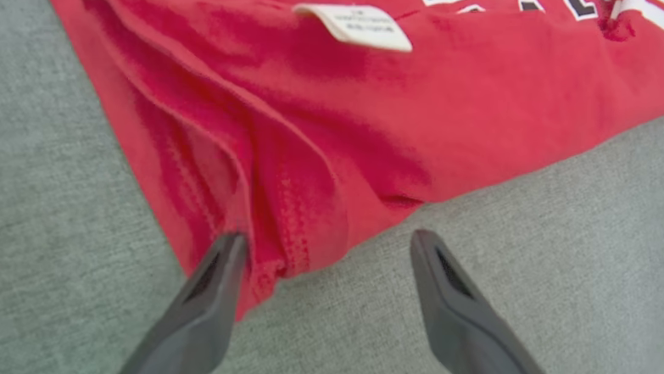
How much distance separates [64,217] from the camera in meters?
0.102

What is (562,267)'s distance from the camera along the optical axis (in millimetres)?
178

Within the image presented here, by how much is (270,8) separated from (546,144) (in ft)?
0.413

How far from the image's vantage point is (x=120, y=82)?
0.372 ft

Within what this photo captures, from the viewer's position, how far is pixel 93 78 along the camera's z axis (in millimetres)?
112

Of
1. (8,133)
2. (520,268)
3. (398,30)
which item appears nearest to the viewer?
(8,133)

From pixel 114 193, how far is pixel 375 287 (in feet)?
0.269

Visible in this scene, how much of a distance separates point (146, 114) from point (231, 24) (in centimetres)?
3.5

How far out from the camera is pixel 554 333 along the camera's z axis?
0.169 m

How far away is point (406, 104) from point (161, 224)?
0.285 feet

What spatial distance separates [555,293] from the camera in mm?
174

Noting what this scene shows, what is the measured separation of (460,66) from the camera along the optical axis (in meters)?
0.156

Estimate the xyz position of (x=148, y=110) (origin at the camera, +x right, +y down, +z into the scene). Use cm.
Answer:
(-5.1, -2.1, 11.4)

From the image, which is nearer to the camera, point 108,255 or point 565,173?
point 108,255

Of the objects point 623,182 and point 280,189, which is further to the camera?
point 623,182

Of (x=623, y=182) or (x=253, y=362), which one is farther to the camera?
(x=623, y=182)

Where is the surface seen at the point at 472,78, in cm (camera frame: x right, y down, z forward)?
(5.3, -4.1, 15.9)

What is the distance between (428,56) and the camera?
14.9cm

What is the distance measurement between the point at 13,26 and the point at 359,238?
117 mm

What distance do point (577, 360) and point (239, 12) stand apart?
183mm

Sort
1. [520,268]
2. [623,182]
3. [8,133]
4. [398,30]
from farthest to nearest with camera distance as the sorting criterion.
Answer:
[623,182] → [520,268] → [398,30] → [8,133]

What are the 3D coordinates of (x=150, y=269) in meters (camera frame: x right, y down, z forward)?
(-0.048, 0.022, 0.108)

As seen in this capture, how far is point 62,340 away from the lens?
9.7 centimetres
